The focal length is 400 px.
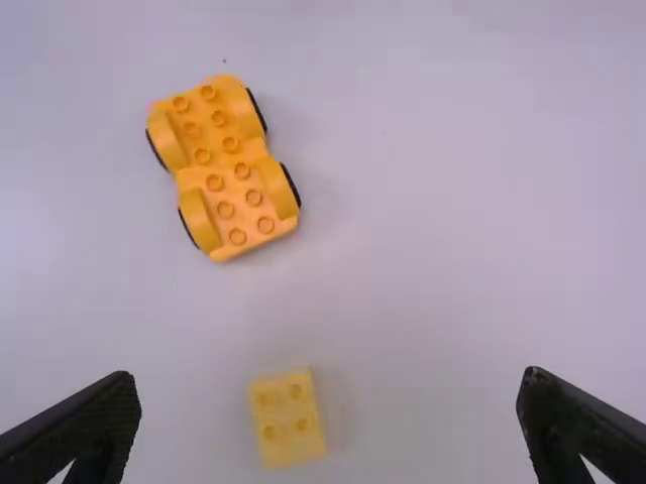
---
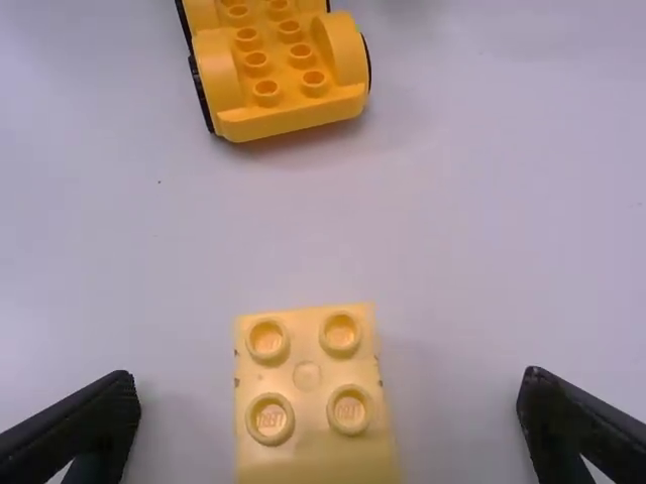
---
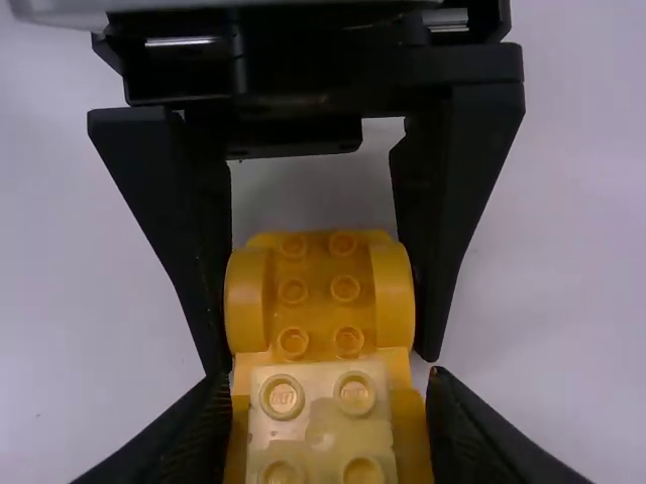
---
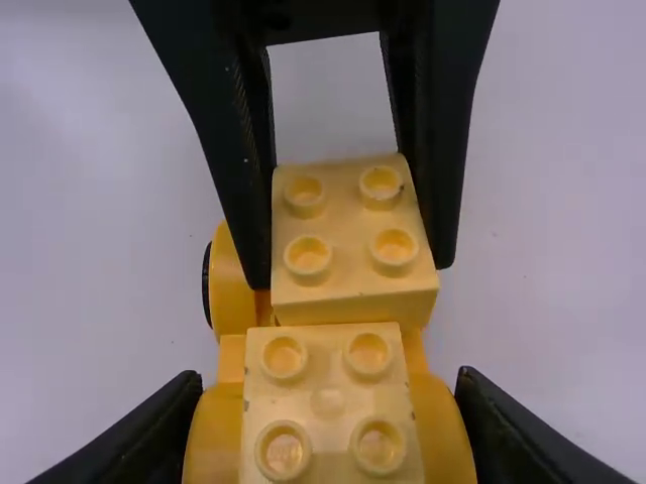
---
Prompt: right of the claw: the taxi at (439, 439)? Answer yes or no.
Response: yes

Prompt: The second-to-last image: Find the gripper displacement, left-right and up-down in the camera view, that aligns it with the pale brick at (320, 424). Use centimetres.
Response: 0.2 cm to the left, then 0.3 cm down

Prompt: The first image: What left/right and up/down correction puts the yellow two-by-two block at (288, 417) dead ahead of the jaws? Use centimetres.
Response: 1.9 cm to the left, then 8.9 cm down

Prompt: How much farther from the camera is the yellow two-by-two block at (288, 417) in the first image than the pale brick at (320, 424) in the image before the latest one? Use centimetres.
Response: 10.4 cm

